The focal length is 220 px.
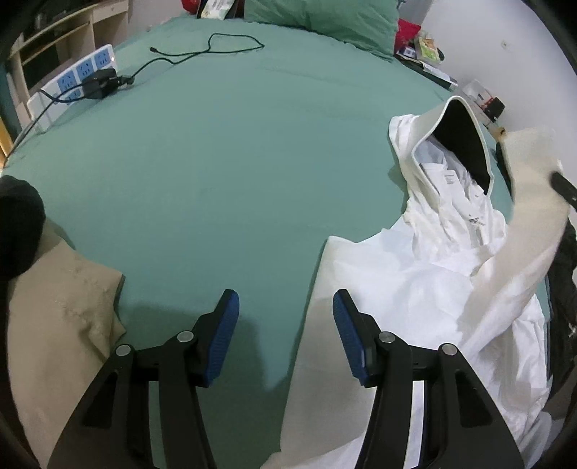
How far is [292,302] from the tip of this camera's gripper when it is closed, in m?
0.014

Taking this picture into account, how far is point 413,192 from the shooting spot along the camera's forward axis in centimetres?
20.8

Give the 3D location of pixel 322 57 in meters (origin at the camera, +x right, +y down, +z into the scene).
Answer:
(0.085, -0.421, 0.395)

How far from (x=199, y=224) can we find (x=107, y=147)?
0.150 m

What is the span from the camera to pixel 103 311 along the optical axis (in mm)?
89

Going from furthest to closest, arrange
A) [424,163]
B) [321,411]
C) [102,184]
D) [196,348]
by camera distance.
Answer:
1. [424,163]
2. [102,184]
3. [321,411]
4. [196,348]

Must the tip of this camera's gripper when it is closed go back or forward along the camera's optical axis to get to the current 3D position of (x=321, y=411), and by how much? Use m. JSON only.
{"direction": "back", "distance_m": 0.025}

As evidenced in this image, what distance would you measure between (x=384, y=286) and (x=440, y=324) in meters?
0.066

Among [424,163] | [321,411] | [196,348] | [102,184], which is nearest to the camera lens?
[196,348]

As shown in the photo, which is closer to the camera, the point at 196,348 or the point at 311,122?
the point at 196,348

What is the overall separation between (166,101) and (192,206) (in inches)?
6.76

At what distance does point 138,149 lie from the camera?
0.552ft

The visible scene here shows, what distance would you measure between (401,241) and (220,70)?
13.63 inches

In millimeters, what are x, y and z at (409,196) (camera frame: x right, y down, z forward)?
(135, -43, 216)

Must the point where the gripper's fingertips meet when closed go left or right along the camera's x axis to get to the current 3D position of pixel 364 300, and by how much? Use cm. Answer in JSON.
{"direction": "right", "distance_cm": 5.6}

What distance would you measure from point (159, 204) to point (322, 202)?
13.2 cm

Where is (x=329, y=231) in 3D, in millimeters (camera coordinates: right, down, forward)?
(34, -4, 171)

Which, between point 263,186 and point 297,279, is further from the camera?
point 263,186

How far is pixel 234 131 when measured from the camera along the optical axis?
0.661 feet

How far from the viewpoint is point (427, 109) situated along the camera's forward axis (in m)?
0.405

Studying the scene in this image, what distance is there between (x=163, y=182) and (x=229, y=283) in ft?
0.328

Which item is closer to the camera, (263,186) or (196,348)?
(196,348)

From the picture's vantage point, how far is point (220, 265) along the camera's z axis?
0.463 ft

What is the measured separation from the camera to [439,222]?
0.626 ft

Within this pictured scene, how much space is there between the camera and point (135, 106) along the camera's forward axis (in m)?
0.197

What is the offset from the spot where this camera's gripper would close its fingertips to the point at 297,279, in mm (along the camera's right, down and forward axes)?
(8, -6, 18)

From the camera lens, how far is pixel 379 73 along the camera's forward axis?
1.438ft
